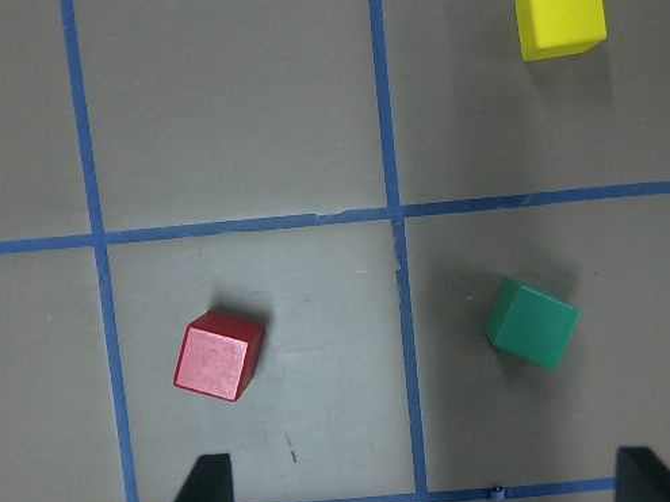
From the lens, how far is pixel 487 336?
47.2 cm

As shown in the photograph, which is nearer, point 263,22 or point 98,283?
point 263,22

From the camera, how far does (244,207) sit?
0.501 meters

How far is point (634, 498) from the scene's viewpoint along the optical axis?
0.434 feet

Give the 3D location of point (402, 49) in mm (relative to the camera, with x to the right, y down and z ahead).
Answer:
(52, -156, 479)

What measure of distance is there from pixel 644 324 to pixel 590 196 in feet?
0.365

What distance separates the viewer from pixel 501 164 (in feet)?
1.584

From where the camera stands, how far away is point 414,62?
0.479m

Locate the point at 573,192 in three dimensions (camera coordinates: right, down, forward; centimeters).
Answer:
(18.6, -4.6, 48.1)

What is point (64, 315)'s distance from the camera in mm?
522

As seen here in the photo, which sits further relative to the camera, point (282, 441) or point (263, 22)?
point (282, 441)

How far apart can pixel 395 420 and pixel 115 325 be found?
239mm

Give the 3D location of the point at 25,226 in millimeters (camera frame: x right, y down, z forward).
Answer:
(-247, -20, 516)

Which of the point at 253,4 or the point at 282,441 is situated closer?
the point at 253,4

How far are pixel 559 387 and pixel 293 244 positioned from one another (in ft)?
0.797

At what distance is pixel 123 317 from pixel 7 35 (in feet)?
0.780

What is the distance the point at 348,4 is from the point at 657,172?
0.272 meters

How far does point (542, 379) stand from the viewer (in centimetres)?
49.8

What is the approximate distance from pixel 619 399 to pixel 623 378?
1.8cm

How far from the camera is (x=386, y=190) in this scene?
49.1 centimetres

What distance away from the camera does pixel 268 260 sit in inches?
19.87
